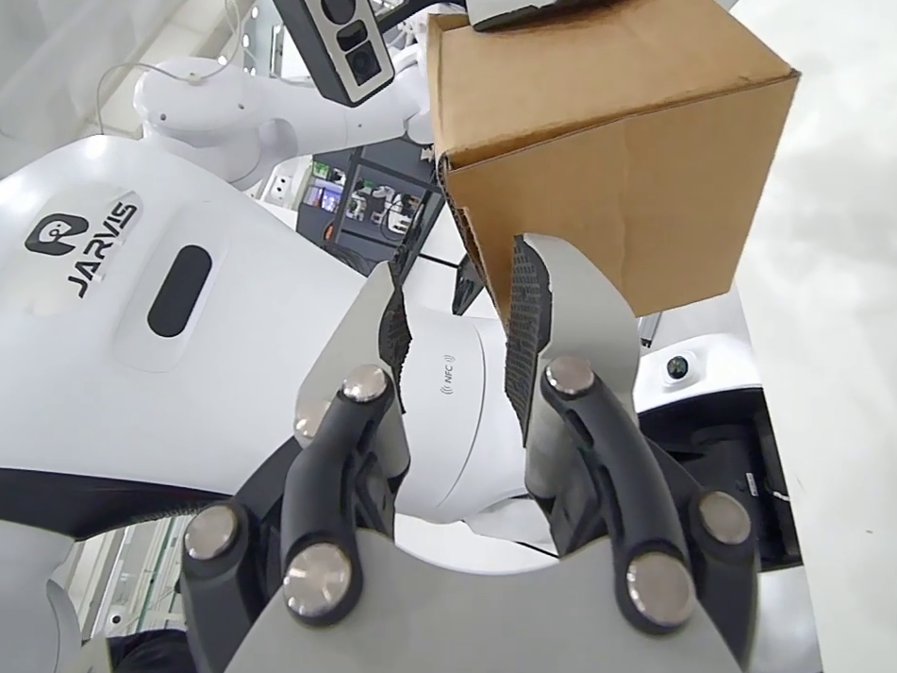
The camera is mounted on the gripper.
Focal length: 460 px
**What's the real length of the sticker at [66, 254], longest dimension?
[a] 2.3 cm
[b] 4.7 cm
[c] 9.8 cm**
[c]

